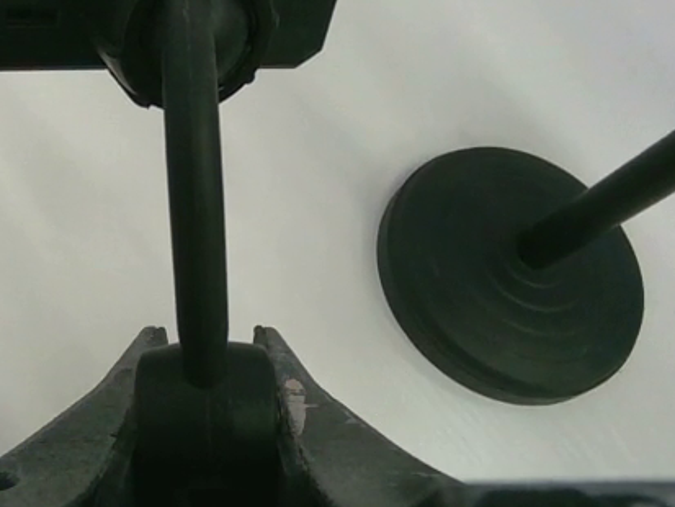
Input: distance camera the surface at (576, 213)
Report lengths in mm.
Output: Roughly 267mm.
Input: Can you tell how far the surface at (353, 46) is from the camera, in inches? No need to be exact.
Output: Roughly 13in.
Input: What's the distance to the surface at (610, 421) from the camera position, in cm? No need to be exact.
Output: Roughly 30cm.
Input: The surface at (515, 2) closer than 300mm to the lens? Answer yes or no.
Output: No.
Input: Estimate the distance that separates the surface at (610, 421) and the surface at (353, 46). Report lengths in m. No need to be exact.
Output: Roughly 0.20m.
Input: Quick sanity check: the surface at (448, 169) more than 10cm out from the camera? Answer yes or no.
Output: Yes.
